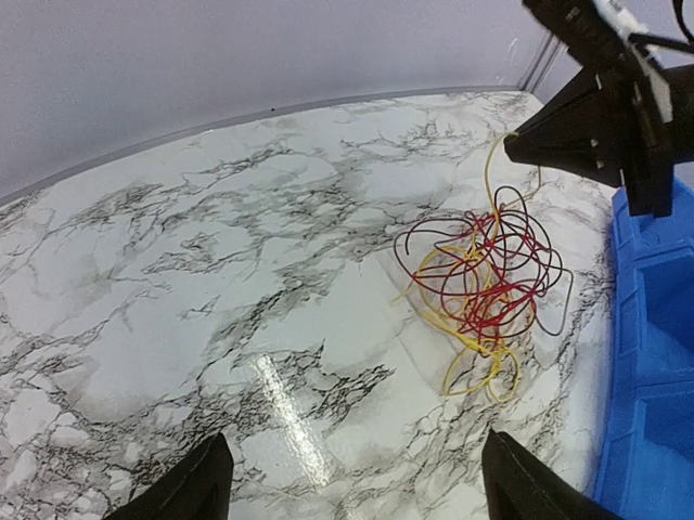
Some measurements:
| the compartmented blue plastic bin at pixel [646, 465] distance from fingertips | 36.1 cm. |
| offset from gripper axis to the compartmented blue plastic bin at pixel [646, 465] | Right: 29.2 cm and down: 19.6 cm. |
